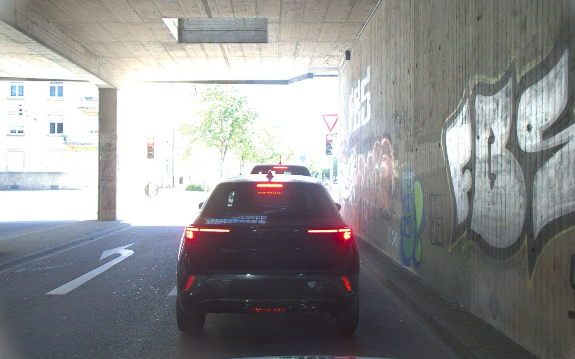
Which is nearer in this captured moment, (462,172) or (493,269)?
(493,269)

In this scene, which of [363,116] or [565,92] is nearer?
[565,92]

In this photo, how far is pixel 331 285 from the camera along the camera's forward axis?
4412mm

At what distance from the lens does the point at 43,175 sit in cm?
4679

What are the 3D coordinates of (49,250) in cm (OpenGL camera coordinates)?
(-468, -137, -934)

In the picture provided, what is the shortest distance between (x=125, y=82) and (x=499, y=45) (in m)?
13.8

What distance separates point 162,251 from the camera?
9829mm

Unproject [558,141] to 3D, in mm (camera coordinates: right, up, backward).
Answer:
(2081, 261, -3784)

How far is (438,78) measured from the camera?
21.3 feet

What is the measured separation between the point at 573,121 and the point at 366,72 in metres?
7.99

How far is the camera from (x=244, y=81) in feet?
57.8

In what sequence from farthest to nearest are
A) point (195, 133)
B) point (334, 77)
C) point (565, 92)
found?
point (195, 133) → point (334, 77) → point (565, 92)

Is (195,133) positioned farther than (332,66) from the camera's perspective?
Yes

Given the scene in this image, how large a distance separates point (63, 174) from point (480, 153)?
48239 millimetres

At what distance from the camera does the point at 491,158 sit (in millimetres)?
4954

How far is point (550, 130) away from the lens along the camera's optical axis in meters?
3.91

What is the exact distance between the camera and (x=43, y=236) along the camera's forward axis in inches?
437

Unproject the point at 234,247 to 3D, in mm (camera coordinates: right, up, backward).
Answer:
(-519, -606, -4342)

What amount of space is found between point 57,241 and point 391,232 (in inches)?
281

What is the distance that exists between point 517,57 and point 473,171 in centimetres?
137

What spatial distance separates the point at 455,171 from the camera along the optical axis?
5.87 m

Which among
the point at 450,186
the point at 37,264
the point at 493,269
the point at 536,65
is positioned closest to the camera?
the point at 536,65

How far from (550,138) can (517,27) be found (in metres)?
1.12
